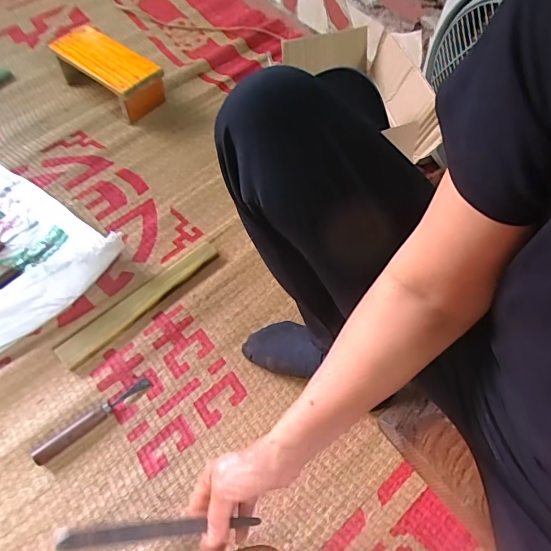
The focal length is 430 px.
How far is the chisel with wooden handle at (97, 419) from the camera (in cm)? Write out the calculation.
Edge pixels: (33, 462), (147, 379)
Actual size ≈ 19.1 cm
Apparent size = sqrt((147 - 33)^2 + (462 - 379)^2) = 141 px
Depth = focal length * actual size / apparent size = 430 * 19.1 / 141 = 58.2 cm
